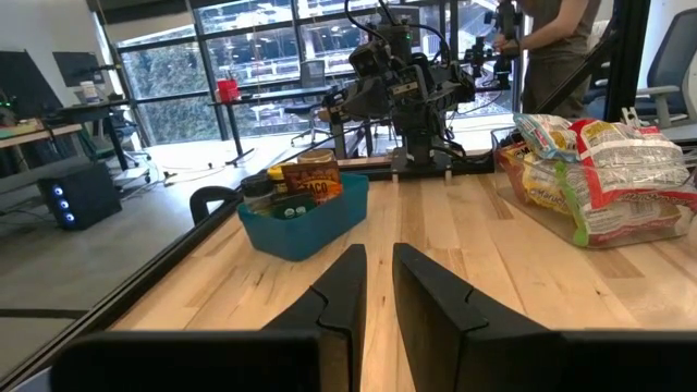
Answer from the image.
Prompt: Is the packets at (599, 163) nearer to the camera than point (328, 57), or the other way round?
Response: the packets at (599, 163)

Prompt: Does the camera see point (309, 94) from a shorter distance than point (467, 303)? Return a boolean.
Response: false

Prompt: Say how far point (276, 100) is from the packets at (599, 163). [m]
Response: roughly 4.52 meters

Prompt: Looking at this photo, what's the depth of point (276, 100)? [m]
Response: roughly 4.57 meters

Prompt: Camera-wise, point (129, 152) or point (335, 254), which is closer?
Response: point (335, 254)

